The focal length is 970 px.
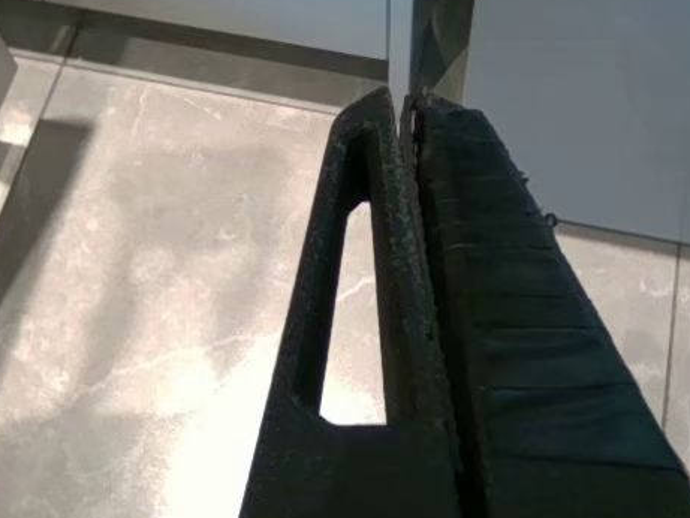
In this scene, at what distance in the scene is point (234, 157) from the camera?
884 millimetres

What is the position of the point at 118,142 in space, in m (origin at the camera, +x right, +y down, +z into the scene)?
(-0.212, -0.112, 0.891)

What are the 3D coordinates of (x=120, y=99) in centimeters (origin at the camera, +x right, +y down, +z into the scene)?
(-21.5, -15.5, 90.6)

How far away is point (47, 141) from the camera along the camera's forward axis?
0.894m

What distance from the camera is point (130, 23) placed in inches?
36.21

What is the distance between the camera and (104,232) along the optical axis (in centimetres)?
86.4

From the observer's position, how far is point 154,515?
2.605ft

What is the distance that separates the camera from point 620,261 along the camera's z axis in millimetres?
856

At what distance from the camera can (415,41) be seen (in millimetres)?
777

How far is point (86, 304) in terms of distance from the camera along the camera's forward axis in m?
0.846

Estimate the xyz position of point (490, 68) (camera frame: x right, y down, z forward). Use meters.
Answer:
(0.098, -0.132, 0.646)

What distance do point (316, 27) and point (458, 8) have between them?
19.3 cm

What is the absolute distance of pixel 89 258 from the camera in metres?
0.858
